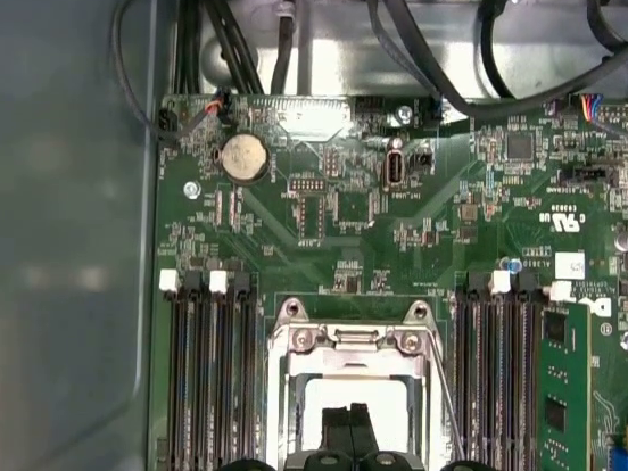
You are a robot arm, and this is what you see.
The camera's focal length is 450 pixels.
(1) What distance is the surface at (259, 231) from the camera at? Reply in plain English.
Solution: The estimated depth of the surface at (259, 231) from the camera is 0.201 metres.
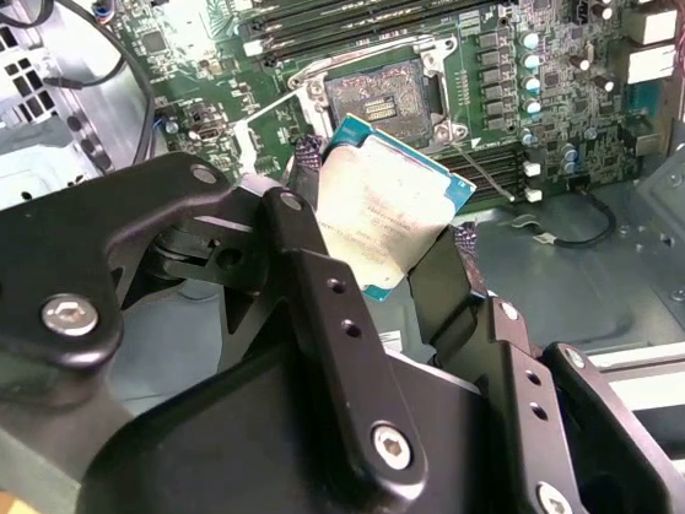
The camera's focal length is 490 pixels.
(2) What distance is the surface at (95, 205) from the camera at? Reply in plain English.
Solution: The estimated depth of the surface at (95, 205) from the camera is 0.084 metres.
